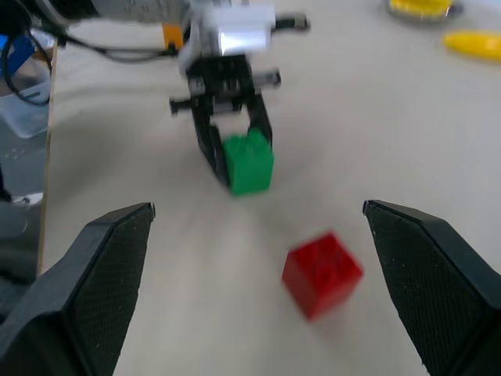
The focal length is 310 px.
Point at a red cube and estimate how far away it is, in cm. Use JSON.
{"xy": [321, 272], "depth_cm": 16.6}
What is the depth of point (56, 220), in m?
0.241
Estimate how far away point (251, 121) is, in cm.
26.7
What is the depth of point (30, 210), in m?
0.400
